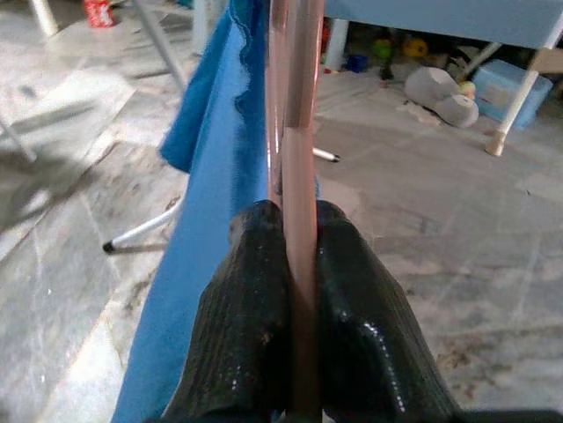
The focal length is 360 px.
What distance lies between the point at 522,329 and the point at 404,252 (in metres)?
0.34

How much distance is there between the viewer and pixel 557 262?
108.4cm

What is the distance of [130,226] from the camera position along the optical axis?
1.00m

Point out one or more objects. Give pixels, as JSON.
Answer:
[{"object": "pink hanger", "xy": [294, 105]}]

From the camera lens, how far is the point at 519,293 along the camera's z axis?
98.9 centimetres

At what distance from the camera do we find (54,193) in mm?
1051

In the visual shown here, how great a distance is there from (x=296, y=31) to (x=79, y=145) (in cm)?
134.4

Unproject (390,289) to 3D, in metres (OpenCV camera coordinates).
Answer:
(0.018, 0.014, 0.060)

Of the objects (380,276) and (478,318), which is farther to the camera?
(478,318)

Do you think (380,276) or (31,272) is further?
(31,272)

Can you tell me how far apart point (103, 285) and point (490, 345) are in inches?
38.00

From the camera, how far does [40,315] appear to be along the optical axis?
2.658 ft

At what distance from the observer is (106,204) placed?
1047 millimetres

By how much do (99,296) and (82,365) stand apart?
0.16 meters

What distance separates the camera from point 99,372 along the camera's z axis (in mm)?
744

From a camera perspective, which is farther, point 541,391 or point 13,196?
point 13,196

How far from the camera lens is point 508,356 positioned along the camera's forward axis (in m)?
0.86

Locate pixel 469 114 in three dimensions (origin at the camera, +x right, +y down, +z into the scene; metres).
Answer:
(0.796, -0.394, 1.504)
